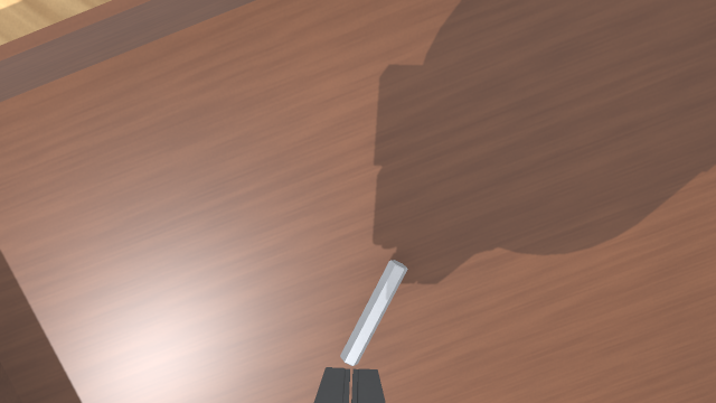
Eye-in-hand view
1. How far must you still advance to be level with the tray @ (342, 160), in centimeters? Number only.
4.6
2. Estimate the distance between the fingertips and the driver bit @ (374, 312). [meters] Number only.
0.039
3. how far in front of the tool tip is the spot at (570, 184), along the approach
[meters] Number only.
0.048
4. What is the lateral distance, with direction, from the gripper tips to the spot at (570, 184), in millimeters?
right by 71
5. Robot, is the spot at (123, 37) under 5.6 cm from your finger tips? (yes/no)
no
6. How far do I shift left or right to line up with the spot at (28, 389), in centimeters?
left by 11.2
